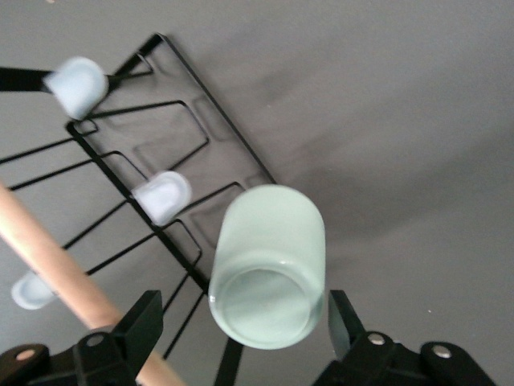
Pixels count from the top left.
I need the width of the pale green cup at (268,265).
58 mm
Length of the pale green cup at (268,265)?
92 mm
